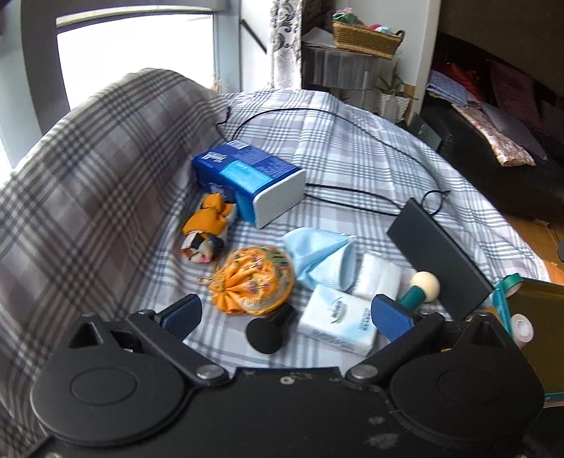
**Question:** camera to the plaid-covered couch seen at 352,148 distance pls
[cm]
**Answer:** 52.0 cm from the camera.

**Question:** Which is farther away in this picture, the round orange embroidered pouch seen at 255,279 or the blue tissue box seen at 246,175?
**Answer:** I'd go with the blue tissue box.

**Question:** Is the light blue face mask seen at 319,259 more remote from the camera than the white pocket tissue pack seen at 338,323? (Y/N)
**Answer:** Y.

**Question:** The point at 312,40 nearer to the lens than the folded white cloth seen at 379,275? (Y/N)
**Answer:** N.

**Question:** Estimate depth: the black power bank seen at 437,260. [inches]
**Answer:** It's about 10.9 in away.

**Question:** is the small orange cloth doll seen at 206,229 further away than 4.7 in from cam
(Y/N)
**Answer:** Y.

